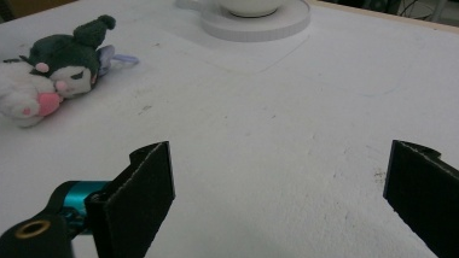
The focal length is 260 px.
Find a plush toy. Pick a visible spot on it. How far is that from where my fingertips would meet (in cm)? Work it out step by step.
Where the fingertips would meet: at (271, 159), depth ≈ 11.2 cm
Plush toy: at (28, 99), depth ≈ 22.4 cm
Ahead = object depth − fingertip depth = 22.4 − 11.2 = 11.2 cm
Right of the fingertips ≈ -20.0 cm
Down from the fingertips ≈ -4.5 cm
Distance = √(ahead² + right² + down²) = √(11.2² + (-20.0)² + (-4.5)²) = 23.4 cm
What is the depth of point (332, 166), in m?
0.192
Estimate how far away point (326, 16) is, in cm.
39.4
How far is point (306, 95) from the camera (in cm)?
25.4
